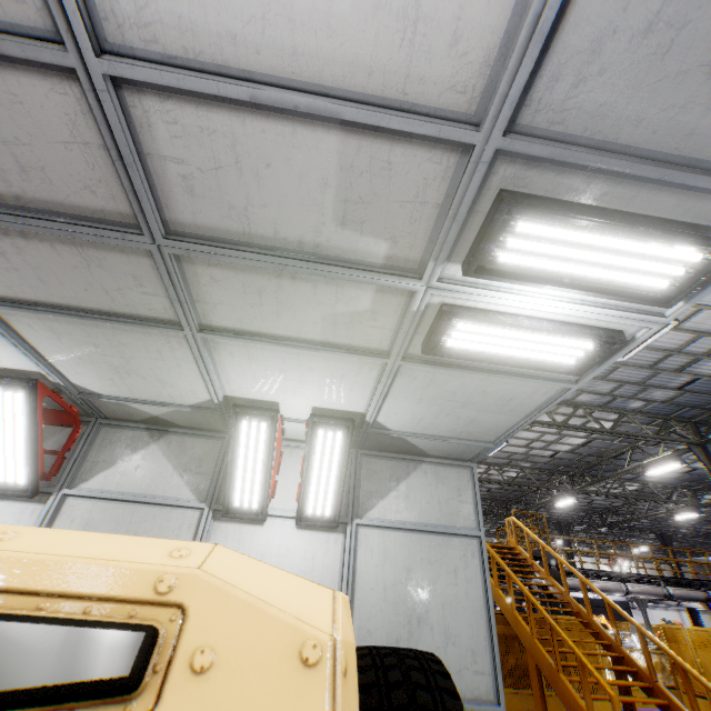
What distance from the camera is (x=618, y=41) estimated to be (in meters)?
1.53

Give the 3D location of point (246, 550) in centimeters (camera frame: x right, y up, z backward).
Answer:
(-147, -262, -478)

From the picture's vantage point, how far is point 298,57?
1653 millimetres

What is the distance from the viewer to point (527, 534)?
12.3 m

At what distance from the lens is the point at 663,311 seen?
2828 mm

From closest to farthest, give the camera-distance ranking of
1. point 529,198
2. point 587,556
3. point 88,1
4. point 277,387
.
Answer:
point 88,1 < point 529,198 < point 277,387 < point 587,556

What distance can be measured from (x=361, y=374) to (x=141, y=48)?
3010mm

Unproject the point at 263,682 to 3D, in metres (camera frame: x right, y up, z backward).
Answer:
(-0.18, -0.65, -0.70)

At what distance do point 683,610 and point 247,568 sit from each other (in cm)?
5793

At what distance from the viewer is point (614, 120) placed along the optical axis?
1773 millimetres

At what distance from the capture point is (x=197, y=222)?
2.44 metres

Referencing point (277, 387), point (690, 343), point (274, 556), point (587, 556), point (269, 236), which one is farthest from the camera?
point (587, 556)

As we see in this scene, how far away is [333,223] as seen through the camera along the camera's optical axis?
7.79 ft

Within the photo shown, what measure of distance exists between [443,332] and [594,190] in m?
1.42

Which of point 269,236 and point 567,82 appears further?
point 269,236

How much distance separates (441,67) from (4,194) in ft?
9.32

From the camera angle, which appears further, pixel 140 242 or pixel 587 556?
pixel 587 556

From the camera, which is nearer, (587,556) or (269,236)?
(269,236)

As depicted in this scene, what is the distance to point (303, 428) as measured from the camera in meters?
5.31

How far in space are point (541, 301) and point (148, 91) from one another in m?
2.83

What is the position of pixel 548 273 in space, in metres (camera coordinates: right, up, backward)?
(1.35, 0.57, -2.50)

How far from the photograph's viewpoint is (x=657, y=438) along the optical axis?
44.6 feet

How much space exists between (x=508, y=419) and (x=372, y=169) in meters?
3.68
